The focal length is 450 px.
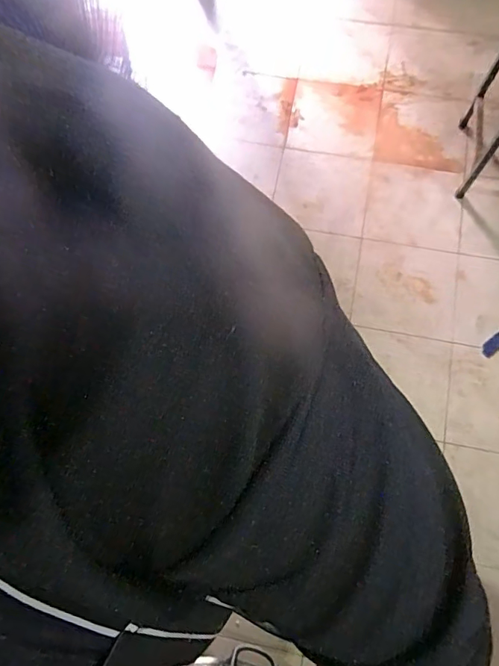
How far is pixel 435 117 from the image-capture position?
1710 millimetres

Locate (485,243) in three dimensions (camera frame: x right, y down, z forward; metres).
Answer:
(0.731, -0.263, 1.500)

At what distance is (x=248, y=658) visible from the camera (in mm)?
852

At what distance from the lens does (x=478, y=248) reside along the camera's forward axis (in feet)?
4.89

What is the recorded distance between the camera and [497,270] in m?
1.46

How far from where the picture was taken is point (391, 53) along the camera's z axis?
1864 mm

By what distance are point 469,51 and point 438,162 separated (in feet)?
1.42

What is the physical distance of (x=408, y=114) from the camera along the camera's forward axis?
175.7 centimetres

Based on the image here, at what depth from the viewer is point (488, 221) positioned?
1528mm

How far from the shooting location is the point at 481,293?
1.43 m

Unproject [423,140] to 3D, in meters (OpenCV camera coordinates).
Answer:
(0.600, -0.652, 1.709)

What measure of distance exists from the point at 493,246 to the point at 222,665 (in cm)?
140.0

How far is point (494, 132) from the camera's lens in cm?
167.1

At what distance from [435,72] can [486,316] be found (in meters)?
0.95

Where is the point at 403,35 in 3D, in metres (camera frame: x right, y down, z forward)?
(0.564, -1.080, 1.860)
